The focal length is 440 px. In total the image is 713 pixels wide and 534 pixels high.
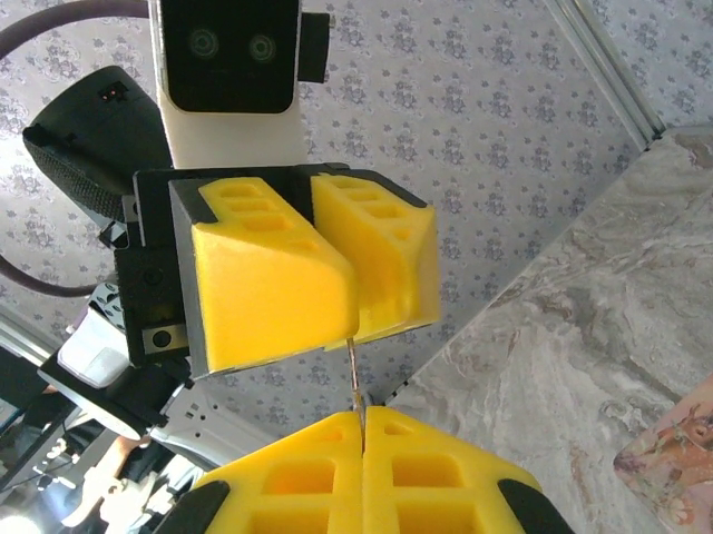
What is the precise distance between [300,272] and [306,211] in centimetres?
6.4

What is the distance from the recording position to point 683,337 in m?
0.473

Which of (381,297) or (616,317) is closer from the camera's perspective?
(381,297)

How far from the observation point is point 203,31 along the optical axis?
13.4 cm

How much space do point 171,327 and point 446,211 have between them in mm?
693

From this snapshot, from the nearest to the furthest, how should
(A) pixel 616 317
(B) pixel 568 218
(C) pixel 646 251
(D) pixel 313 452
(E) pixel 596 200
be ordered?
(D) pixel 313 452 → (A) pixel 616 317 → (C) pixel 646 251 → (E) pixel 596 200 → (B) pixel 568 218

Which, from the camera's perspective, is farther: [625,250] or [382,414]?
[625,250]

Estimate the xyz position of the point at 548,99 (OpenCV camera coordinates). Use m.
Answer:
(0.340, -0.300, 0.771)

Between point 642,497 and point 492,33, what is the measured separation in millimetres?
696

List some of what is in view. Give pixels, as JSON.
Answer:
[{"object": "key", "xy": [353, 373]}]

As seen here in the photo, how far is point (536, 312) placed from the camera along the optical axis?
672 millimetres

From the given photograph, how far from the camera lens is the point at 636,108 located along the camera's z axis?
0.780 metres

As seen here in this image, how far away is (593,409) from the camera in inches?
19.37

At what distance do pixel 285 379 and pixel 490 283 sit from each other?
43.7 cm

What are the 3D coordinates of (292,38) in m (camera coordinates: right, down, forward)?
(-0.022, -0.077, 0.144)

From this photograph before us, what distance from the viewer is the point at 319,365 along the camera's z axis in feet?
2.731

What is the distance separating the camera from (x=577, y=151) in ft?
2.646

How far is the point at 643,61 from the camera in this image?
71.1 cm
